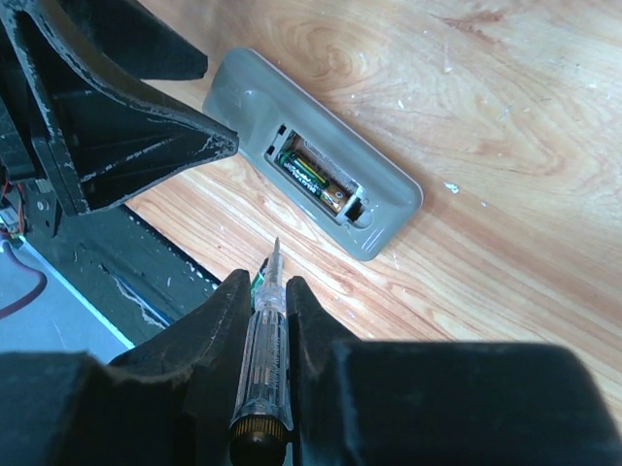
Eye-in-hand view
**Which is nearer in depth, point (158, 192) or point (247, 62)?**
point (247, 62)

**Hey, which is nearer the camera, point (573, 220) or point (151, 31)?**
point (573, 220)

**Between point (555, 192) and point (431, 304), which is further from where the shot was taken?**
point (431, 304)

**What's the z-distance of point (575, 71) from the camera, in metres?**
around 0.167 metres

